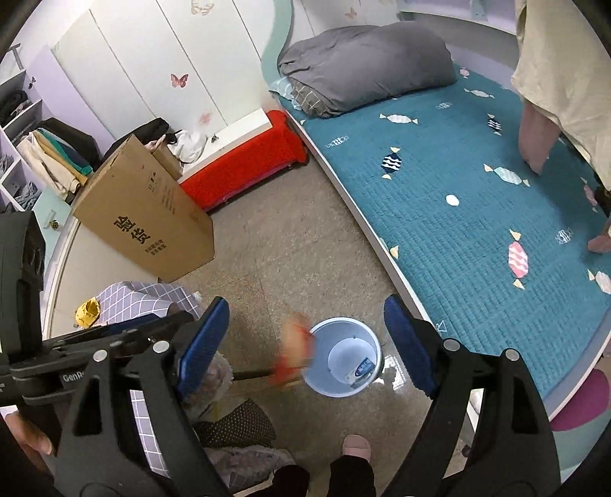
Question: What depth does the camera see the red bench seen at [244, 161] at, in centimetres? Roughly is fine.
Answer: Approximately 133 cm

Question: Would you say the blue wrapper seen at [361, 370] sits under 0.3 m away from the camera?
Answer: No

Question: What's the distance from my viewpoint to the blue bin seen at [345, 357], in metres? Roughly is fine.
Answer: Approximately 0.80 m

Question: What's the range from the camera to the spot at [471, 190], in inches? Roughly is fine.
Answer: Approximately 22 in

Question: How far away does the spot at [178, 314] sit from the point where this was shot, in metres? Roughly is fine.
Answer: Approximately 0.13 m

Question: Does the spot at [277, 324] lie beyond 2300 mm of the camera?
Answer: No

